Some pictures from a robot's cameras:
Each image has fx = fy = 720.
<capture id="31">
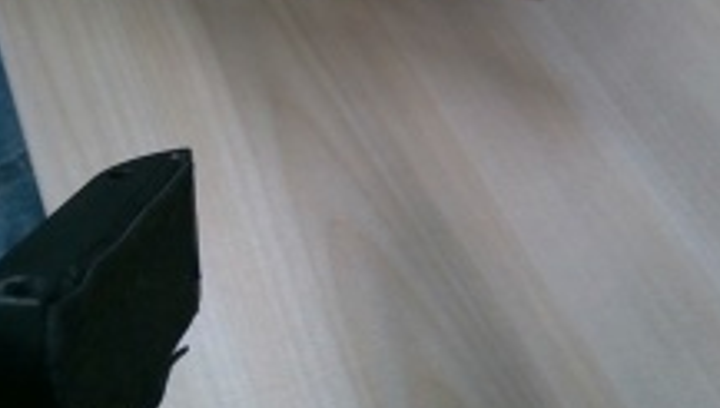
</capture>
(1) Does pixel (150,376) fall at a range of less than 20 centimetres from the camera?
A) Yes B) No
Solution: A
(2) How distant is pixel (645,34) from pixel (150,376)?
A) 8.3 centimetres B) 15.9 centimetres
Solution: B
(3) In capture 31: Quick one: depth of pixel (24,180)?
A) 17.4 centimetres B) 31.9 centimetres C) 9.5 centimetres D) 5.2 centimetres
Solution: B
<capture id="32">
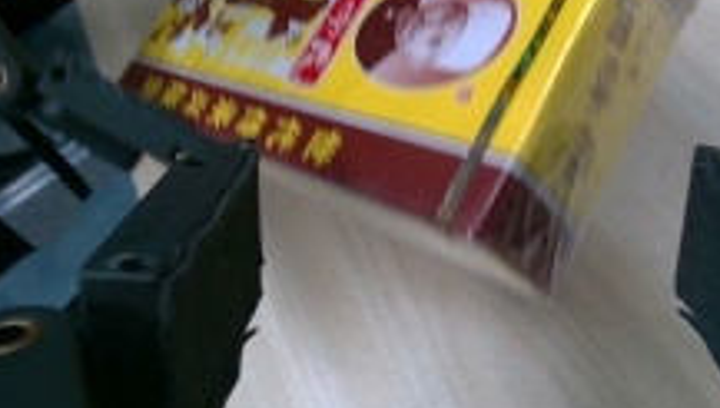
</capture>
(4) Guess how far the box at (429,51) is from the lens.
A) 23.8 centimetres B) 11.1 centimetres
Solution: B
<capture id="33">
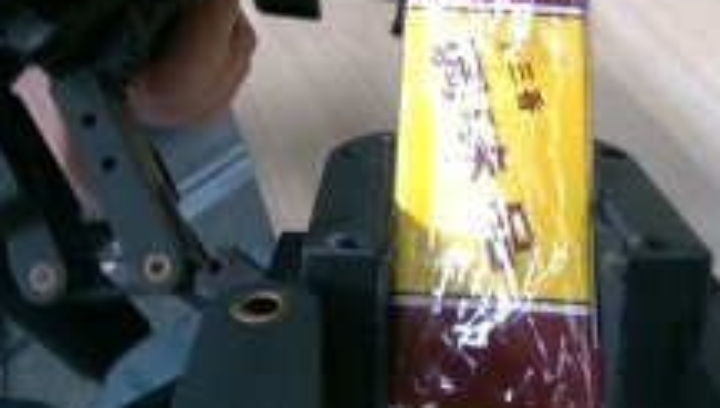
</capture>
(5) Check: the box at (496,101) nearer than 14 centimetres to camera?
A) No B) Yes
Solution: B
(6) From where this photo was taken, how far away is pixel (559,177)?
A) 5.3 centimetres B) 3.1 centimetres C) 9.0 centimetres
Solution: C
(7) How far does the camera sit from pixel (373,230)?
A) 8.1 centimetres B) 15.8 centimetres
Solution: A
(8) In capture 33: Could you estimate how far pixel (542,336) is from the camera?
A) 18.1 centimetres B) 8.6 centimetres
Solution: B
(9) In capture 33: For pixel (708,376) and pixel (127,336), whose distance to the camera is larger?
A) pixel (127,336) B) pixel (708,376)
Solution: A
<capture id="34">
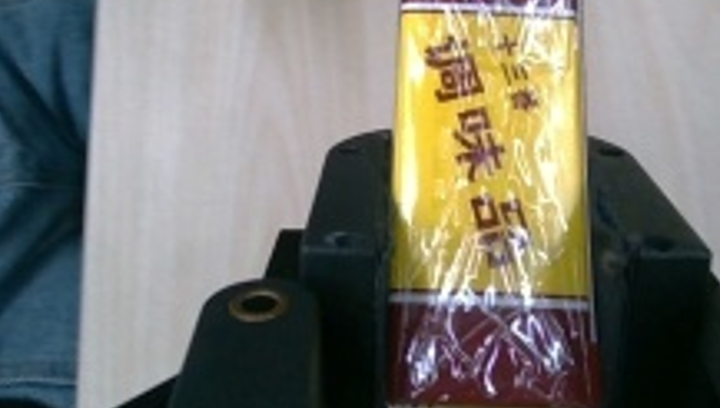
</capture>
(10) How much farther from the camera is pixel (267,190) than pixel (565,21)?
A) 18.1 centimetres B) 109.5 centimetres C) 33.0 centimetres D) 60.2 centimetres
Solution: A
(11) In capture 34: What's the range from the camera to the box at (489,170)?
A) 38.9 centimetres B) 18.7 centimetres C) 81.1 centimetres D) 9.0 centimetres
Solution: D
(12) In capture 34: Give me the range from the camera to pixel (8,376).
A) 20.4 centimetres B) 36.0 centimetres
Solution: B
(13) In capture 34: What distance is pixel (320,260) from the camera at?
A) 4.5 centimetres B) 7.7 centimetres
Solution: B
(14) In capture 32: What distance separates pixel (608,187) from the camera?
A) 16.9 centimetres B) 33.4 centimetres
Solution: A
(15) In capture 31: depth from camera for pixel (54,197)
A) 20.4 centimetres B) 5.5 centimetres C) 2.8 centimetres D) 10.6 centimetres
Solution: A
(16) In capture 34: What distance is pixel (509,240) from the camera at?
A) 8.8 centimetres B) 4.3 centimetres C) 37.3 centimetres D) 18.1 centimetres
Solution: A
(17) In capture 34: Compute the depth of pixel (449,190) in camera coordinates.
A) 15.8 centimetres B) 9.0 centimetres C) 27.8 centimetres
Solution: B
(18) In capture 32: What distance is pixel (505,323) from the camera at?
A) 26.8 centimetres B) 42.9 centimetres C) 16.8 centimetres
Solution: C
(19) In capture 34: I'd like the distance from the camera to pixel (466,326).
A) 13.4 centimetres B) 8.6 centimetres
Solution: B
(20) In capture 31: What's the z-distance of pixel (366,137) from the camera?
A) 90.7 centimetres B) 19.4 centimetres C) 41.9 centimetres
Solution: B
